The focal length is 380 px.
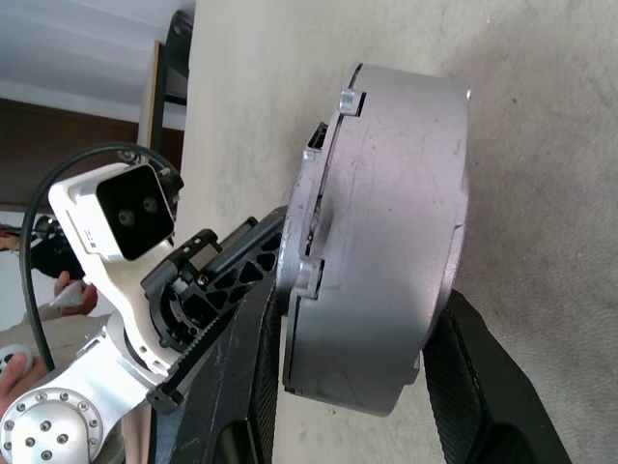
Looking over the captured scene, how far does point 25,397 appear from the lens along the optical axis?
0.691ft

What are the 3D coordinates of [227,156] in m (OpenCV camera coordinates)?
(-0.078, -0.079, 0.385)

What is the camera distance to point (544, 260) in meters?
0.099

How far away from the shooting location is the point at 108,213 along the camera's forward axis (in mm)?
173

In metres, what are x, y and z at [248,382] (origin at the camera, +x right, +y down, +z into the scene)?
(-0.009, 0.025, 0.065)

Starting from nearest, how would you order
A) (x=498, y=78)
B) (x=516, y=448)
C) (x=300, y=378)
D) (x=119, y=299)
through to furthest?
(x=516, y=448), (x=300, y=378), (x=498, y=78), (x=119, y=299)

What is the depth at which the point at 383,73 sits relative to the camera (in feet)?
0.291

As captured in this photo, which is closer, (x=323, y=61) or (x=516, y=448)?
(x=516, y=448)

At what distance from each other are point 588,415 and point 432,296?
55mm

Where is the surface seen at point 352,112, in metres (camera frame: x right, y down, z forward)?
(0.010, -0.026, 0.080)

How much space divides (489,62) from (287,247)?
9.3cm

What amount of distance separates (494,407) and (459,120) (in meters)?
0.055

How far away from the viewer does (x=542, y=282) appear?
0.099 m

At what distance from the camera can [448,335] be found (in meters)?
0.075

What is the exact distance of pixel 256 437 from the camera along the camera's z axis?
0.061 metres

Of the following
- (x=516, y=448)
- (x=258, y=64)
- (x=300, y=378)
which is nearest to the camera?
(x=516, y=448)

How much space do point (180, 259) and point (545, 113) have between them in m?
0.147

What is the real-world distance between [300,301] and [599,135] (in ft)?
0.268

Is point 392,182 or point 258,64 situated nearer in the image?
point 392,182

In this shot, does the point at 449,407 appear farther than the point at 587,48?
No

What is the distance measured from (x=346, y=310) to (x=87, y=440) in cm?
22.6

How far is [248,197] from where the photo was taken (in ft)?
1.063

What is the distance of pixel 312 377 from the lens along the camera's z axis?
0.266 feet
